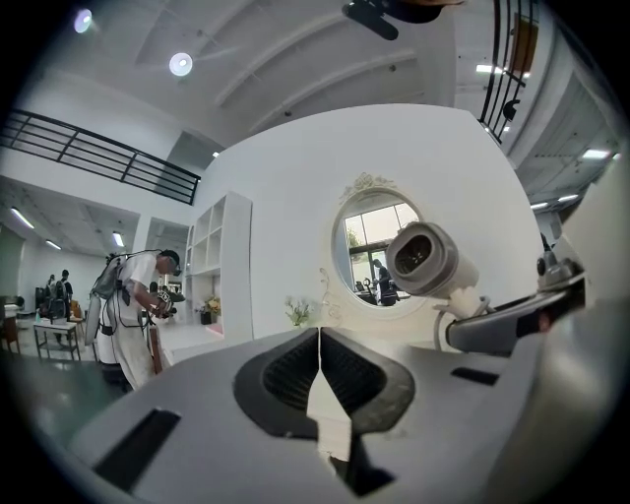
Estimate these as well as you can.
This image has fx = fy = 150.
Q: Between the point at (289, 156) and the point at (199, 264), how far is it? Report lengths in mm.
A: about 1327mm
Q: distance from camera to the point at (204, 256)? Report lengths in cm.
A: about 128.9cm
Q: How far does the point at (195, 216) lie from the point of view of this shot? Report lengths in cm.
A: about 221.1cm
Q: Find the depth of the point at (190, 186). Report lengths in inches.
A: about 98.9in
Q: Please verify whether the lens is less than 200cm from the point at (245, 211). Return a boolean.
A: true
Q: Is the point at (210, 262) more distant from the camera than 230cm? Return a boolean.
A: false
